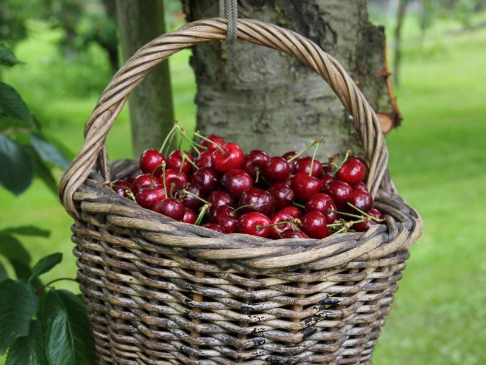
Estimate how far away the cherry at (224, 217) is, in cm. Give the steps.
Edge pixels: (225, 205), (225, 233)
Physical span ~ 2.1 cm
Span in the image = 233 - 205 = 28 px
Focal length ~ 1720 px
Depth = focal length * physical span / span in the image = 1720 * 2.1 / 28 = 129.0 cm
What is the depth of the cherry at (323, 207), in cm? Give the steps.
Edge pixels: (306, 203), (336, 218)
Physical span ~ 2.6 cm
Span in the image = sqrt((336 - 306)**2 + (218 - 203)**2) = 34 px
Depth = focal length * physical span / span in the image = 1720 * 2.6 / 34 = 131.5 cm
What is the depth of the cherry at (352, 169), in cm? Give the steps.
Edge pixels: (340, 166), (365, 176)
Physical span ~ 2.1 cm
Span in the image = sqrt((365 - 340)**2 + (176 - 166)**2) = 27 px
Depth = focal length * physical span / span in the image = 1720 * 2.1 / 27 = 133.8 cm
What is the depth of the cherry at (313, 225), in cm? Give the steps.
Edge pixels: (315, 210), (315, 239)
Physical span ~ 2.1 cm
Span in the image = 239 - 210 = 29 px
Depth = focal length * physical span / span in the image = 1720 * 2.1 / 29 = 124.6 cm
